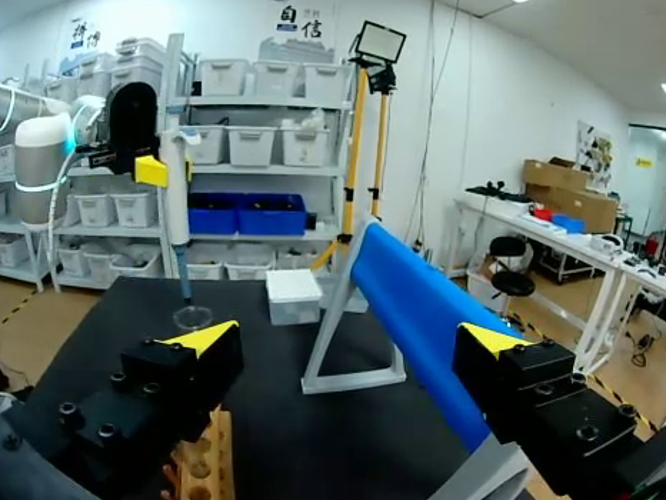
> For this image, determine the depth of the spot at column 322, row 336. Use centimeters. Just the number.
39.8
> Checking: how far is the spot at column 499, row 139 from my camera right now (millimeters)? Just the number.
2590
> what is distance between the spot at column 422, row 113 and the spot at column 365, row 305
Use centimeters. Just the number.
225.3
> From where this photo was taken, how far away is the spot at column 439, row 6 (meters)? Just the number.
1.994
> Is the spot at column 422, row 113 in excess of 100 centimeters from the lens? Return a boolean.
True
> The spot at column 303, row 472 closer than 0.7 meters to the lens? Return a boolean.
True
